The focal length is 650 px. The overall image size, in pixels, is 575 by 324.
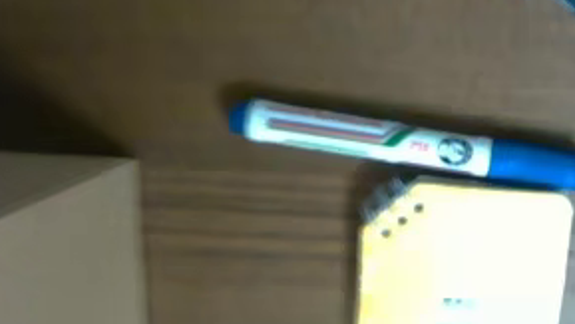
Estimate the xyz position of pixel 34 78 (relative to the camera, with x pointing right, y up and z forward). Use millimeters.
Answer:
(-101, 34, 287)

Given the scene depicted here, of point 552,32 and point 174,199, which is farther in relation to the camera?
point 174,199

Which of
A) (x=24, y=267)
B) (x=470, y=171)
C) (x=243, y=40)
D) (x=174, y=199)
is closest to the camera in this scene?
(x=24, y=267)

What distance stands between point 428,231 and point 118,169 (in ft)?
0.402

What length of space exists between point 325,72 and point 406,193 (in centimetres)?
5.8

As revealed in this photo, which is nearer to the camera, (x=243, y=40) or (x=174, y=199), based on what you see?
(x=243, y=40)

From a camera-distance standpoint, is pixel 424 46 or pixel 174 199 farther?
pixel 174 199

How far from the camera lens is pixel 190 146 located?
27.7 cm

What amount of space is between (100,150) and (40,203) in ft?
0.235

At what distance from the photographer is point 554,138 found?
239 millimetres

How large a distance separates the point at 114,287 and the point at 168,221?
0.116 feet

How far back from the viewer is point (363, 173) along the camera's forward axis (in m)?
0.261

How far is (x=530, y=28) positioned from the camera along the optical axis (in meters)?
0.232

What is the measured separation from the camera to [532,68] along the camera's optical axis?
23.5 centimetres

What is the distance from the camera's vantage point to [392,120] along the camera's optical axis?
0.253 metres

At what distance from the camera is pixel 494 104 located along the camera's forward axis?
0.794 ft

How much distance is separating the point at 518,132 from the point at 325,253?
0.094 metres

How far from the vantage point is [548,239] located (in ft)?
0.764

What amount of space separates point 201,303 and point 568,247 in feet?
0.516

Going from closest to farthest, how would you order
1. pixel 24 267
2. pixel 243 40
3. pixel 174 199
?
pixel 24 267 < pixel 243 40 < pixel 174 199

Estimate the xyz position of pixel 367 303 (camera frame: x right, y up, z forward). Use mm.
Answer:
(33, -57, 261)

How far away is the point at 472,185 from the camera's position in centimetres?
23.8

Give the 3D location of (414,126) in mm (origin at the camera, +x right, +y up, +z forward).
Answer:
(51, 14, 251)
